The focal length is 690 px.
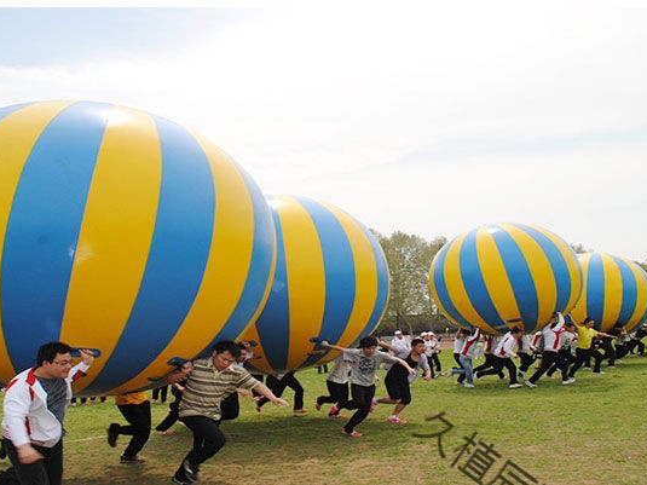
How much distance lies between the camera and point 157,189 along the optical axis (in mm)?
5266

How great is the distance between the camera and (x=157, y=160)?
5.43 m

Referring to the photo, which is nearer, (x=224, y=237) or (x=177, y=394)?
(x=224, y=237)

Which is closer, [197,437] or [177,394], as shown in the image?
[197,437]

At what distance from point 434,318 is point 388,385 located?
55.5 meters

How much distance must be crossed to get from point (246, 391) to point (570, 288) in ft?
31.2

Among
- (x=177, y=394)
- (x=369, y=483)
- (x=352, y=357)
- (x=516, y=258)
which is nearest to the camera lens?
(x=369, y=483)

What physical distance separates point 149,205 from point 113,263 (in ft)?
1.72

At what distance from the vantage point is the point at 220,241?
549 centimetres

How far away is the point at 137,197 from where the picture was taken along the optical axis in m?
5.15

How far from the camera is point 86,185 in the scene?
5035 millimetres

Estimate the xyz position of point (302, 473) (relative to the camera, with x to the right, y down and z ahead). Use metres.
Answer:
(-0.20, 2.28, 6.78)

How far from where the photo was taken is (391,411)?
11.3 m

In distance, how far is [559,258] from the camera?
13998mm

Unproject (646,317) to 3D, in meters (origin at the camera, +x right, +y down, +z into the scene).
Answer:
(10.56, 2.45, 22.70)

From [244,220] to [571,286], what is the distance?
10.1 metres

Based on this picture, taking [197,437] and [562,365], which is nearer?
[197,437]

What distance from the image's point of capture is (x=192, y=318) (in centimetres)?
542

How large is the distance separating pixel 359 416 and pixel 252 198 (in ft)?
13.3

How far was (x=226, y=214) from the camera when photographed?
5.62 meters

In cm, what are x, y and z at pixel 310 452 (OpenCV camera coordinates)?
(-15, 240, 784)

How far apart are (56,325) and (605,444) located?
236 inches

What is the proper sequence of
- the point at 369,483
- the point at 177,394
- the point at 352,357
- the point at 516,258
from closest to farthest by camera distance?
the point at 369,483 < the point at 177,394 < the point at 352,357 < the point at 516,258
